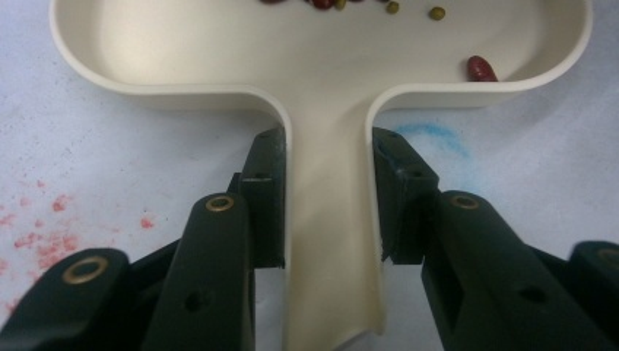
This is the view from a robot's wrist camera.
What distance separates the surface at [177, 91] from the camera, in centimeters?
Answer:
The surface at [177, 91] sits about 8.8 centimeters away.
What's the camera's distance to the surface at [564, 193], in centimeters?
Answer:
It's about 11.3 centimeters away.
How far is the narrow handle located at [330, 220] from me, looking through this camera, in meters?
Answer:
The narrow handle located at [330, 220] sits about 0.099 meters away.
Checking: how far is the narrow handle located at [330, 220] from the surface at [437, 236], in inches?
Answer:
It's about 1.5 inches.
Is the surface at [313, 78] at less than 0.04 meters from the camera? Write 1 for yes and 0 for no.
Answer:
0
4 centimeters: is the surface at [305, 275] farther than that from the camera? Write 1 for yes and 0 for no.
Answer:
1
